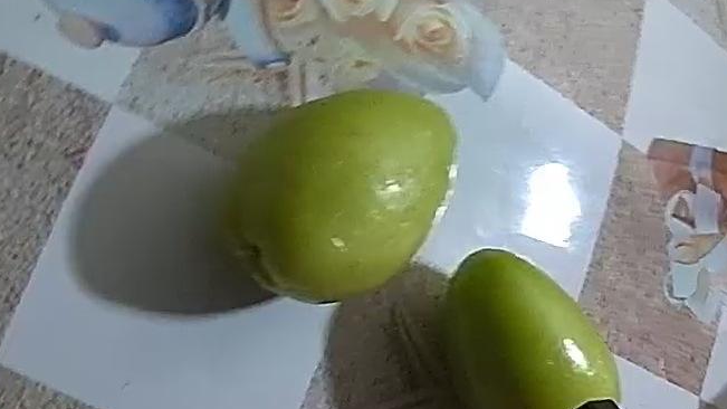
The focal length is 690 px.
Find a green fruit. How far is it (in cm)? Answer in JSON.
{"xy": [336, 197], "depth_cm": 12.4}
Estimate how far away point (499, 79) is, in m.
0.18
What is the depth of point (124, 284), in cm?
14.5
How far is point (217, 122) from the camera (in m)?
0.16
